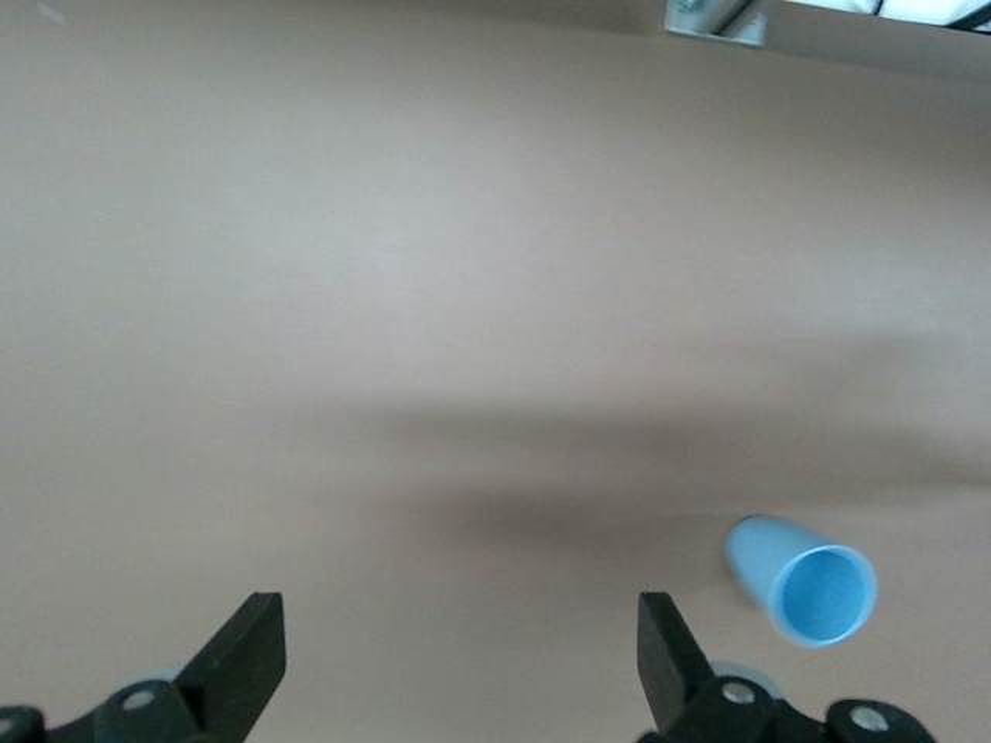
(1) What side-to-side motion aligns the claw with the blue cup in mm? A rough figure will do. Return JSON. Count right as positive.
Solution: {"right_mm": 275}
(2) Measured only along the gripper's pointing direction, how far away from the fingertips is the blue cup in mm? A rough figure will do. Return JSON.
Solution: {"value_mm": 308}
